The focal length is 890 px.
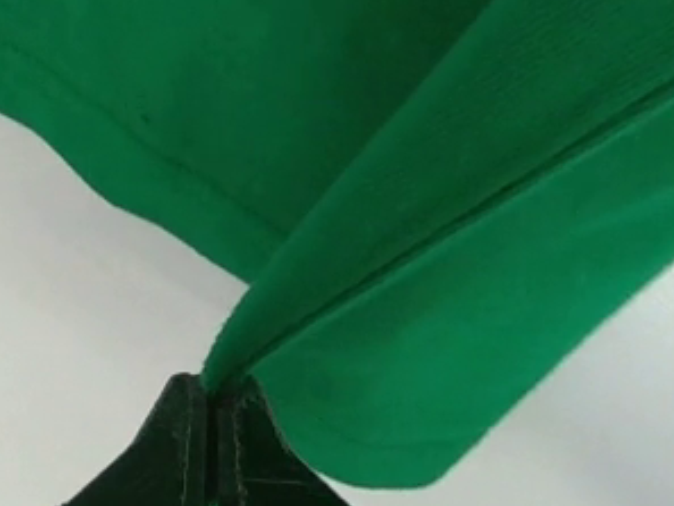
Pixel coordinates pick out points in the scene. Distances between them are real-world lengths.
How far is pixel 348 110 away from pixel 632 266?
0.201ft

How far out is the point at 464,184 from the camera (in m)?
0.147

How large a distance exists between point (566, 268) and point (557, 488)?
7.5 cm

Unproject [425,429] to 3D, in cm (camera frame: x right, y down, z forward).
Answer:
(2.0, 4.2, 21.1)

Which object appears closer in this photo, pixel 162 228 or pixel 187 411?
pixel 187 411

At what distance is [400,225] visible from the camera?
147mm

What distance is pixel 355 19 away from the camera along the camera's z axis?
0.551 feet

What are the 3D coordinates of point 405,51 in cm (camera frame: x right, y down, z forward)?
(1.2, -3.7, 16.9)

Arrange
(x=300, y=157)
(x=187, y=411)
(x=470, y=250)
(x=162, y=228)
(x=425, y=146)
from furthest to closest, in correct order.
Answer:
(x=162, y=228) > (x=300, y=157) > (x=470, y=250) > (x=425, y=146) > (x=187, y=411)

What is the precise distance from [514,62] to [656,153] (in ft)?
0.101

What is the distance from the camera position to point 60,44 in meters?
0.194

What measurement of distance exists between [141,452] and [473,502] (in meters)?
0.152

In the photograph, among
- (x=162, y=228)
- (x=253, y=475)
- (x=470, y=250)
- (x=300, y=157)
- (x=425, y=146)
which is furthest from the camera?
(x=162, y=228)

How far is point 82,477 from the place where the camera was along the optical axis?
306mm

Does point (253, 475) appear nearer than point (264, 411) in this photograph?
Yes

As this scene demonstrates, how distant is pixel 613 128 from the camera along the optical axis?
144 mm

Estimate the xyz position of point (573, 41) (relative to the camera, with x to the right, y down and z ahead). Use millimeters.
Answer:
(34, -31, 137)

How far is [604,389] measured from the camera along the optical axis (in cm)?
20.1

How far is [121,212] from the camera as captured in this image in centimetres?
21.9

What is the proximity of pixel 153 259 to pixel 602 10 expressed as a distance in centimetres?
13.0

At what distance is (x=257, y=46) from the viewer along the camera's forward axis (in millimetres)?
178

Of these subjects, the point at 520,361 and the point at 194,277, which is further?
the point at 194,277
